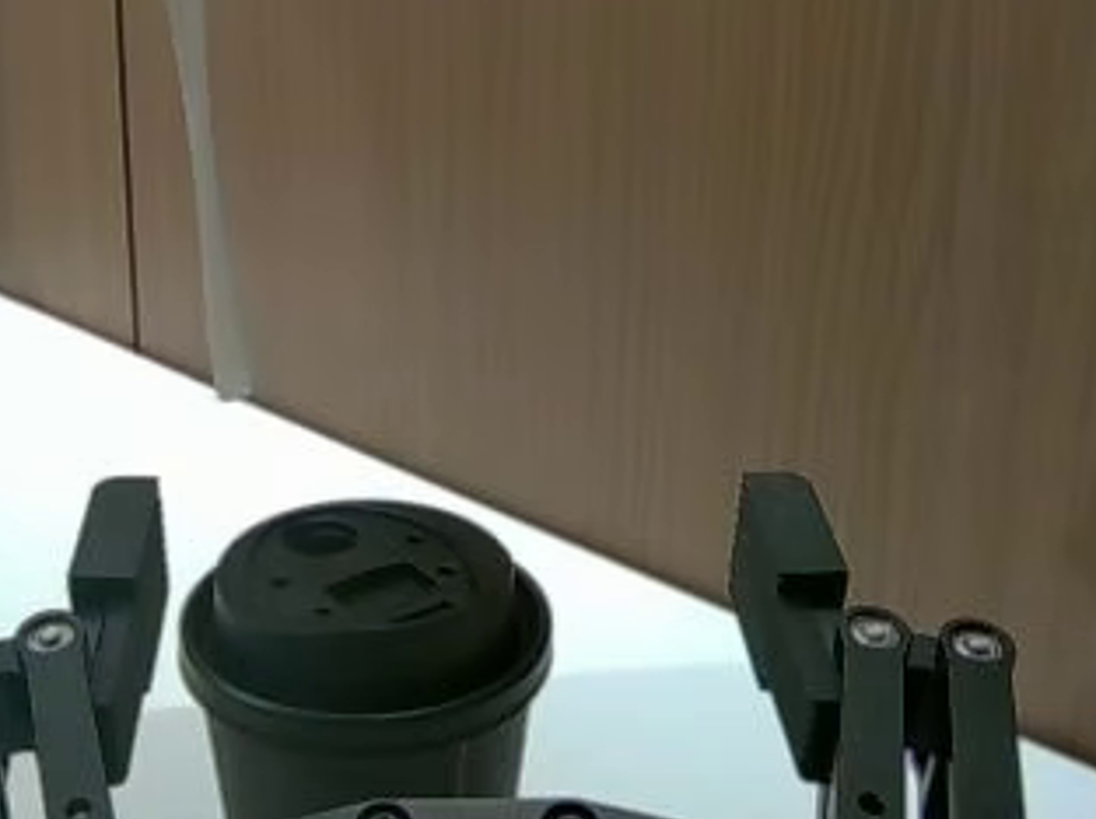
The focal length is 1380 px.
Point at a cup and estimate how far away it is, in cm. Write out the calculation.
Pixel: (365, 656)
Endpoints: (185, 677), (550, 631)
Span in the image = √((550 - 185)² + (677 - 631)²) = 368 px
Actual span ≈ 8.3 cm
Depth = focal length · actual span / span in the image = 1380 · 8.3 / 368 = 31.1 cm
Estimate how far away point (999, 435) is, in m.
0.422
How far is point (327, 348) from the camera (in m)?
0.655
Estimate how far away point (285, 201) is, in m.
0.655
